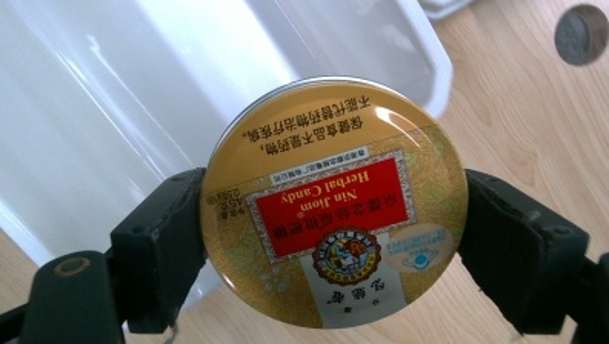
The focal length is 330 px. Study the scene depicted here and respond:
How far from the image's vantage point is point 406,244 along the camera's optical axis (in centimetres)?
7.8

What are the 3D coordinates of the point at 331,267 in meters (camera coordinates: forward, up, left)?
(0.078, -0.022, -0.006)

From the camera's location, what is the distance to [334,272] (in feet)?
0.257

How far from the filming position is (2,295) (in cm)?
24.6

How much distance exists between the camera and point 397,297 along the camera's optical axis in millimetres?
82

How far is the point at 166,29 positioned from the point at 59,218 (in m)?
0.156

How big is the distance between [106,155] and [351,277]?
0.740 feet

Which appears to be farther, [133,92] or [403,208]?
[133,92]

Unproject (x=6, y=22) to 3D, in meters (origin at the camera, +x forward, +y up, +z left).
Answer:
(0.222, 0.101, 0.201)

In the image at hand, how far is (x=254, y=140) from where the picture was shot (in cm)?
7.0

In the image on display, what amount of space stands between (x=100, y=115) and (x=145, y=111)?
0.102 ft

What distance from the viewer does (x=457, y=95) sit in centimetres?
26.7

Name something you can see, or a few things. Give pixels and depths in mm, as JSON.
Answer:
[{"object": "round gold candy tin", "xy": [331, 201], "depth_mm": 74}]

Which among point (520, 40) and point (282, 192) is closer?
point (282, 192)

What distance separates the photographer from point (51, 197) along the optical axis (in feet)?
0.769

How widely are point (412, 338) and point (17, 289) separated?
31.8 cm

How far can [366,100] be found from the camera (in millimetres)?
69

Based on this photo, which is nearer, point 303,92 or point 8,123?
point 303,92
